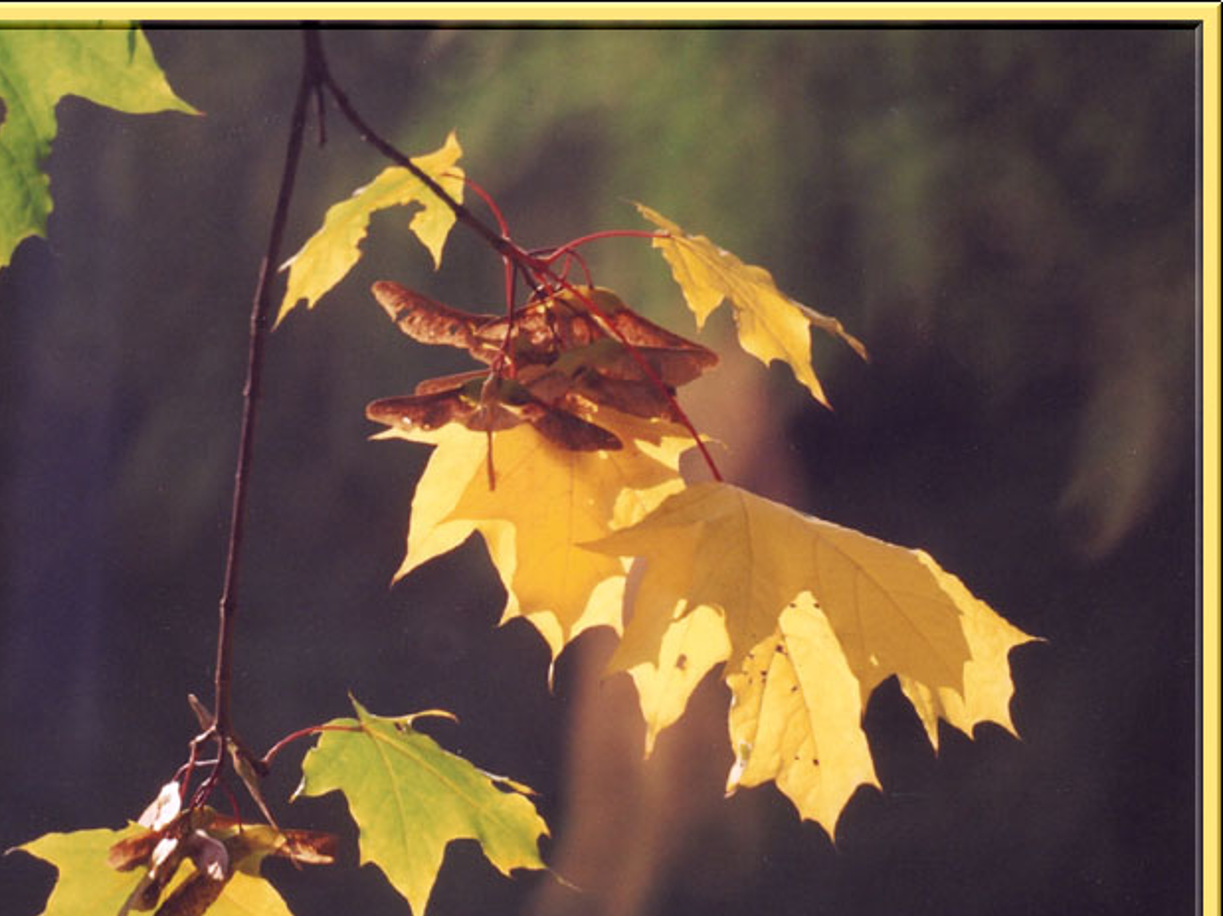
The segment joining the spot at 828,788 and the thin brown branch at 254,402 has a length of 17.7 centimeters.
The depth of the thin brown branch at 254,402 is 39.8 centimeters.
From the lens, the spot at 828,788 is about 44.9 centimeters away.
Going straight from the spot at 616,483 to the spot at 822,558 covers 5.4 centimeters.
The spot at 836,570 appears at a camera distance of 40.9 centimeters.
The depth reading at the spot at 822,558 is 40.9 centimeters.
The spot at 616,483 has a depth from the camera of 43.3 centimeters.
